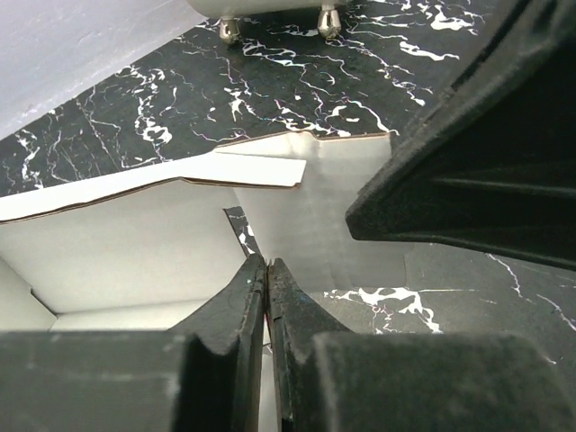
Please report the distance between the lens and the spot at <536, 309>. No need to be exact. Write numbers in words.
Twenty-two centimetres.
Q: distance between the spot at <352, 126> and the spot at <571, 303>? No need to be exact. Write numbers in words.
Twenty centimetres.
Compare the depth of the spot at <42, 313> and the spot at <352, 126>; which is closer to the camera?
The spot at <42, 313>.
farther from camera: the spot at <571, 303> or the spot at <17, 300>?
The spot at <571, 303>.
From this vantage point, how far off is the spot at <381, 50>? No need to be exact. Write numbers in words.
Forty centimetres.
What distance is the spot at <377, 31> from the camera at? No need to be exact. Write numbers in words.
Forty-two centimetres.
